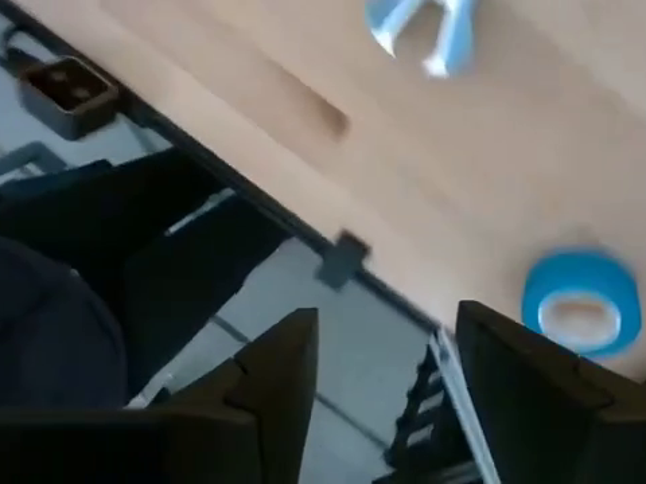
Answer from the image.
Where along the depth axis is pixel (384, 180), counting from the camera? Answer in inches. Just the number.
10.9
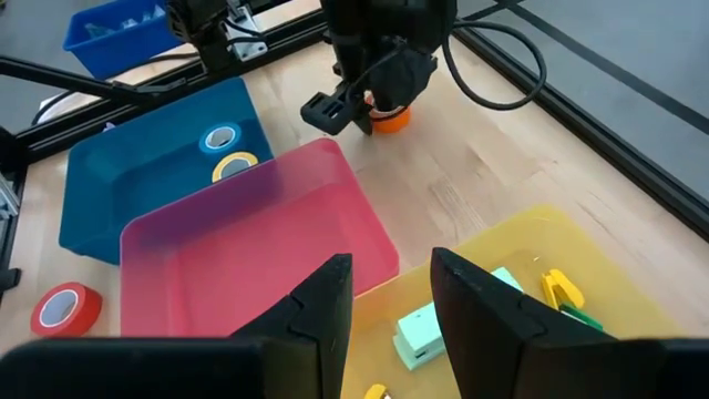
Where along the depth axis is pixel (527, 326), counting from the camera? Answer in inches. Just the number.
2.4
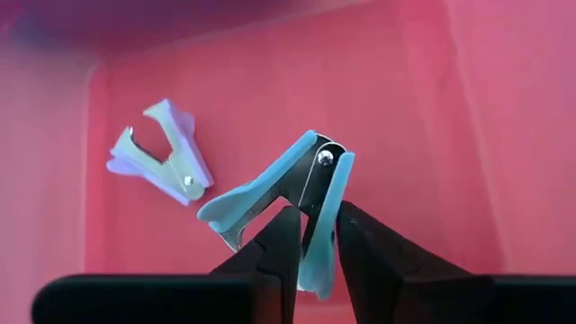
Where along the depth axis is pixel (258, 143), counting from the camera? Answer in inches. Just the number.
6.7
